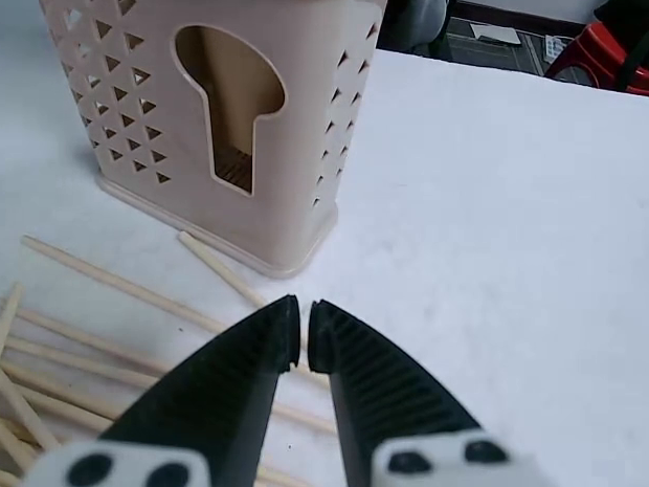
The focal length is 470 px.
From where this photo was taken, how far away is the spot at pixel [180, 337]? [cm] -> 24.8 centimeters
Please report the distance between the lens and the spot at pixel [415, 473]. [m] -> 0.072 meters
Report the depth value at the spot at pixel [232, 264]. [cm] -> 28.0 centimeters
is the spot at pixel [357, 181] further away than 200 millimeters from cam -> yes
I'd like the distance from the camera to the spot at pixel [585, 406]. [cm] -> 25.3 centimeters
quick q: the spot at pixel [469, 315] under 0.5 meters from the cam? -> yes
